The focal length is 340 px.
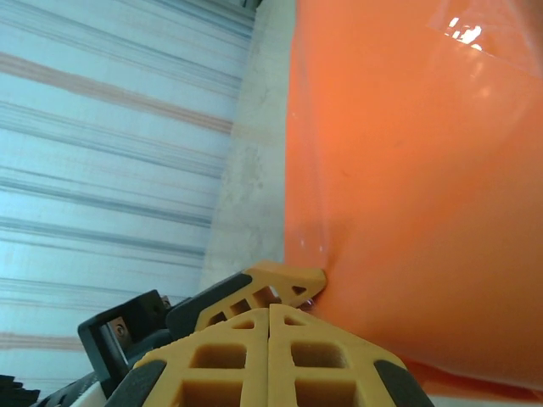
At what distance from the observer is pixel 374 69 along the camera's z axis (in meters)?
0.134

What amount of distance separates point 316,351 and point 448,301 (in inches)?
1.48

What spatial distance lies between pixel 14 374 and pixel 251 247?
577 millimetres

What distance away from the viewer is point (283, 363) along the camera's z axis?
0.063 m

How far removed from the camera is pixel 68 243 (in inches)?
26.47

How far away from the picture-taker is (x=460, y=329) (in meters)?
0.082

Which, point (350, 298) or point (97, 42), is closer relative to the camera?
point (350, 298)

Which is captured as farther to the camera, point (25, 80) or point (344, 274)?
point (25, 80)

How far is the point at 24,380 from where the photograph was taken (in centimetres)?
65.3

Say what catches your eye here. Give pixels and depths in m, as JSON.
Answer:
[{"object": "paper", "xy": [407, 170], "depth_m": 0.113}]

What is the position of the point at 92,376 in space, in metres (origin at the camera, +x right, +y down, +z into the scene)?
(-0.087, 0.086, 0.163)

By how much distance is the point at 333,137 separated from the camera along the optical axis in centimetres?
15.4

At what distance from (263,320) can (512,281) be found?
5.6cm

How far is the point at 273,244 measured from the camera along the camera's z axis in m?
0.394

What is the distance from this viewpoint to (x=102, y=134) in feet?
2.244

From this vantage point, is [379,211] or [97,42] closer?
[379,211]

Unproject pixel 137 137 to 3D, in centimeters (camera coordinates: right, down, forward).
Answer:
(-28.2, -13.6, 70.9)

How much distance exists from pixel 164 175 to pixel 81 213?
0.181m
